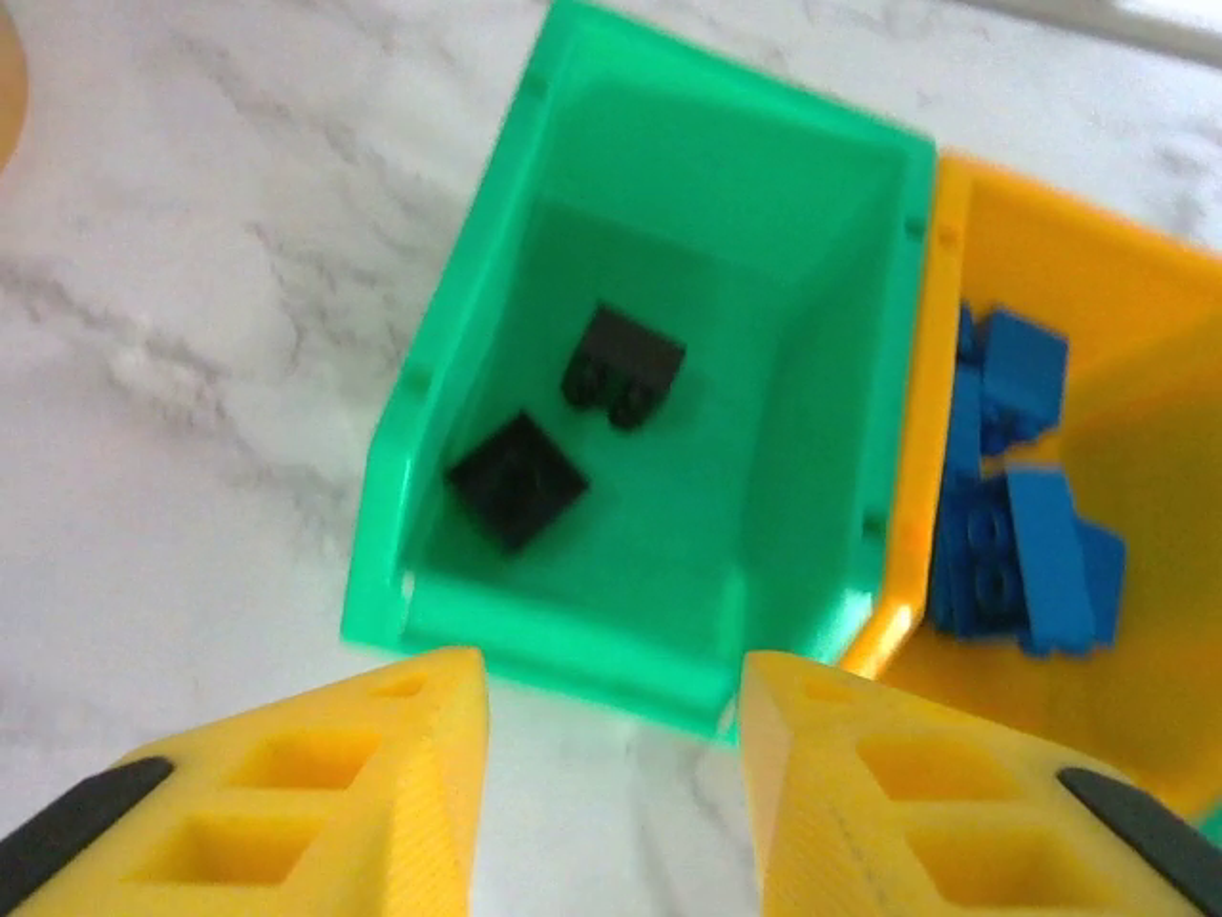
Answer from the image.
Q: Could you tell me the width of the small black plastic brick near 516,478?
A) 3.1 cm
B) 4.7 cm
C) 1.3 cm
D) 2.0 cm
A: A
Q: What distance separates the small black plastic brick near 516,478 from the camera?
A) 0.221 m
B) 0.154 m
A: A
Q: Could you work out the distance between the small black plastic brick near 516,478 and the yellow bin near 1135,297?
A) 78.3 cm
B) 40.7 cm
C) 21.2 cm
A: C
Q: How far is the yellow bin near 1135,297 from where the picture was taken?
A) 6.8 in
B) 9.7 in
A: B
